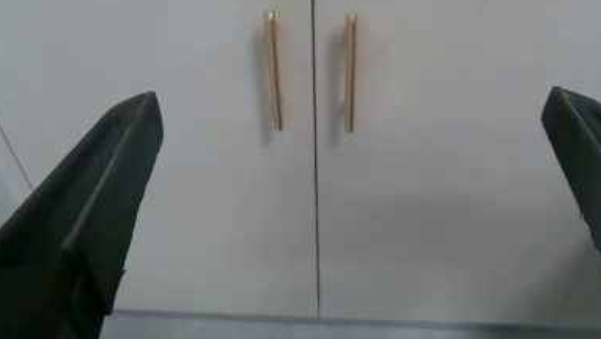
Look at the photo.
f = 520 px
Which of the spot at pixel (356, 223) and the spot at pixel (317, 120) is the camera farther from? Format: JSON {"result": "spot at pixel (356, 223)"}
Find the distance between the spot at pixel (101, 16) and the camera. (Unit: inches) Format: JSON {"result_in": 21.1}
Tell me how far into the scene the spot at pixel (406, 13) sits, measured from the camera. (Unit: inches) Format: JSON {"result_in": 20.2}
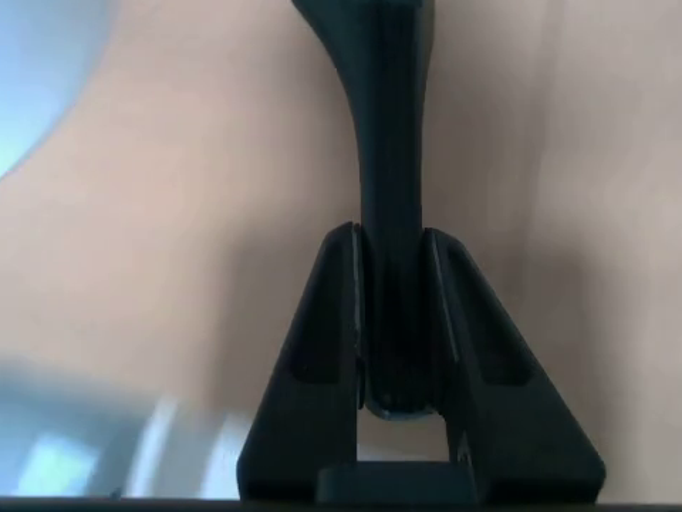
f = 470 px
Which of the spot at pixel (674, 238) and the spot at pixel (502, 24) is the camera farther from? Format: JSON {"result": "spot at pixel (502, 24)"}
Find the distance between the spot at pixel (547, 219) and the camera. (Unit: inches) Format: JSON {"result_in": 6.1}
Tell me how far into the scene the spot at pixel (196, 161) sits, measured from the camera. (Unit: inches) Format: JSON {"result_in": 6.9}
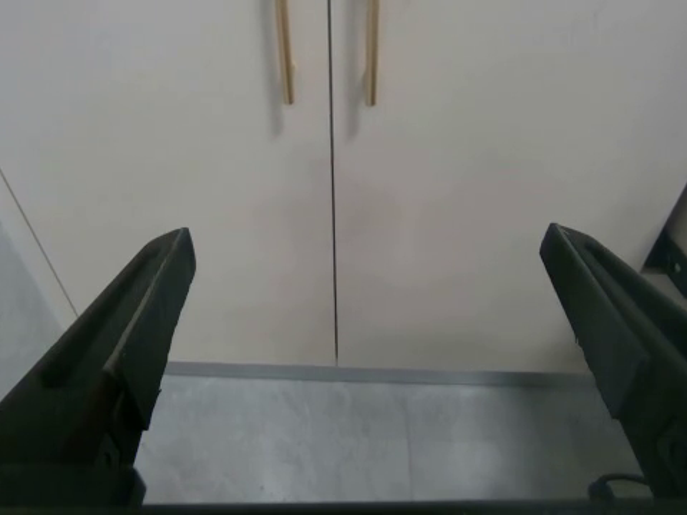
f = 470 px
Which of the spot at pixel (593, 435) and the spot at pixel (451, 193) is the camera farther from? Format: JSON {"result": "spot at pixel (593, 435)"}
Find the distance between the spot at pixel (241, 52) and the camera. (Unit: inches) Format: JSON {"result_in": 18.3}
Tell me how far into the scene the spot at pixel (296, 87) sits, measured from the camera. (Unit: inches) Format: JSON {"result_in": 19.2}
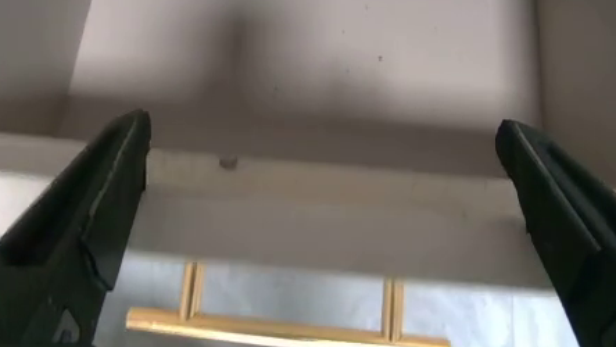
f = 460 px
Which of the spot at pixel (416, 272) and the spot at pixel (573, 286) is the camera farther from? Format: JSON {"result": "spot at pixel (416, 272)"}
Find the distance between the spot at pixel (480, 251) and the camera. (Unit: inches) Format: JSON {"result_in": 5.0}
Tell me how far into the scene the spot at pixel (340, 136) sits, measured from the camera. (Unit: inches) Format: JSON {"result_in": 11.5}
